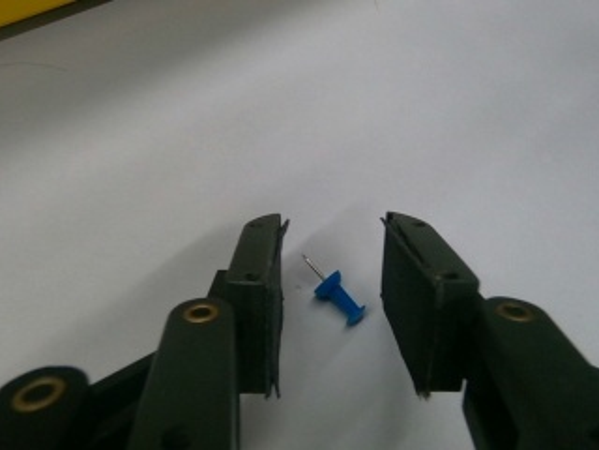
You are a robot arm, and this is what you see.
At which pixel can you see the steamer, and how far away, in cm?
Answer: can't see any steamer
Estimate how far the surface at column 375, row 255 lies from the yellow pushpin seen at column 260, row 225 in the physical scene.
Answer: no yellow pushpin in view
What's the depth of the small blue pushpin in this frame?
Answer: 11.1 centimetres
